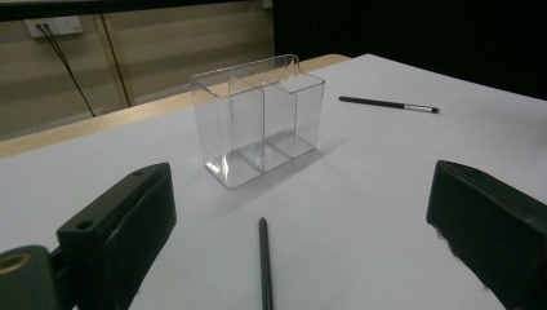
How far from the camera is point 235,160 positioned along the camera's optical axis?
264 mm

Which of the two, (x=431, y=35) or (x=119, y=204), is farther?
(x=431, y=35)

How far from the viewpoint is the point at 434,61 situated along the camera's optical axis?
3.392 feet

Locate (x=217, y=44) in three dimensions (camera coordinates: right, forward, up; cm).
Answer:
(-32.6, 160.8, 63.7)

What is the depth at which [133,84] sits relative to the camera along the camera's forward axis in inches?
54.75

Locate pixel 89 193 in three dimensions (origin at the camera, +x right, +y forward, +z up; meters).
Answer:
(-0.181, 0.273, -0.037)

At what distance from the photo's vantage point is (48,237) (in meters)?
0.230

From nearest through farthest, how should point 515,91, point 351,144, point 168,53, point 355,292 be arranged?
point 355,292
point 351,144
point 515,91
point 168,53

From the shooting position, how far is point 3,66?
1.034 m

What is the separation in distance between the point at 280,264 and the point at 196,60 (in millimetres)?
1543

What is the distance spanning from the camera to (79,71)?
1.204 m

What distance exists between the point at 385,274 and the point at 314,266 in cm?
5.3

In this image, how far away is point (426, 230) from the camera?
243 mm

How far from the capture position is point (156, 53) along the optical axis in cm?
139.8

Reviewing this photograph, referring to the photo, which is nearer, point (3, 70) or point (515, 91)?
point (515, 91)

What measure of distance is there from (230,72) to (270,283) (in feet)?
0.636

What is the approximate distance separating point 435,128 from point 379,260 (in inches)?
9.93

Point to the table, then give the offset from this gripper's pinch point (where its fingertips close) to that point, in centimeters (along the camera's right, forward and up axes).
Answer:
(386, 187), offset (10.6, 17.4, -2.6)
